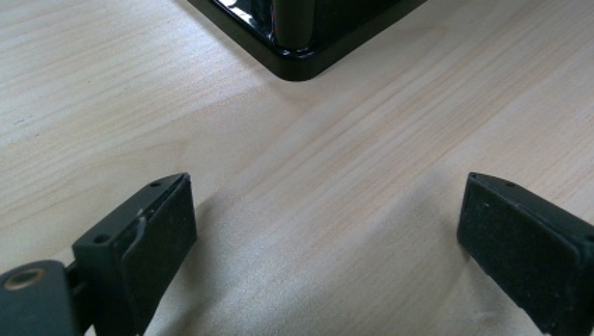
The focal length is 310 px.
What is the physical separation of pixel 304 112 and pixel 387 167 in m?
0.039

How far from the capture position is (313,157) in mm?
113

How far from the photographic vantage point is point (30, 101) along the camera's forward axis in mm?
124

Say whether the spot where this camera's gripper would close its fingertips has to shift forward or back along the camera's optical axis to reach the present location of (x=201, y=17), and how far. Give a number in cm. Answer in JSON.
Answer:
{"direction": "forward", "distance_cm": 3.5}

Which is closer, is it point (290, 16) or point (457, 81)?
point (290, 16)

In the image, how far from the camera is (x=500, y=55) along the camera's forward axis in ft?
0.454

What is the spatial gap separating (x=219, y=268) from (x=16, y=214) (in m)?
0.073

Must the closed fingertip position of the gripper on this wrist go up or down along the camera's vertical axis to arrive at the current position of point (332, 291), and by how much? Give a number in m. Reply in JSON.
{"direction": "down", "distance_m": 0.030}

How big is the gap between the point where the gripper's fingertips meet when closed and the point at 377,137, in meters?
0.029

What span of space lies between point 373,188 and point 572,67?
11.2 centimetres

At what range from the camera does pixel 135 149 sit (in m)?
0.114

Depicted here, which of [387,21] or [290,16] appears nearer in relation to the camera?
[290,16]

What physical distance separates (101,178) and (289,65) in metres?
0.082

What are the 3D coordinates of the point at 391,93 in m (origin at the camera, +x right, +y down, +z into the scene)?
(0.040, -0.032, 0.128)

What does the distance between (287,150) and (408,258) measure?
5.6 cm

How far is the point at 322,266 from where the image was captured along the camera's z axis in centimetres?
9.6

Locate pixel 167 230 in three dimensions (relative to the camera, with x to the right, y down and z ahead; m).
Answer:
(-0.031, 0.015, 0.072)

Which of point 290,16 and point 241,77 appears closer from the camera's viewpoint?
point 290,16

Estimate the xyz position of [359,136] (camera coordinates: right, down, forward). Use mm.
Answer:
(24, -12, 118)

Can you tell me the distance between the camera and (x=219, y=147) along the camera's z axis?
0.377 ft

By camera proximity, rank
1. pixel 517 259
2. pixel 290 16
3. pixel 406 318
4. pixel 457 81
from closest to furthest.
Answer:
pixel 517 259 < pixel 406 318 < pixel 290 16 < pixel 457 81

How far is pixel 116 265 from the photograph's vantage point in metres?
0.056

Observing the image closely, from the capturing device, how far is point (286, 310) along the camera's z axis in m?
0.090

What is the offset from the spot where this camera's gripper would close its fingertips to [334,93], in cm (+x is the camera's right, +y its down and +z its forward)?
(0.6, -3.9, 1.4)

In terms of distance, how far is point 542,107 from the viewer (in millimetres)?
125

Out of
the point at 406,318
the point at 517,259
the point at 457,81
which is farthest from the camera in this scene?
the point at 457,81

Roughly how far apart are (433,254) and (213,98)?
10.1 cm
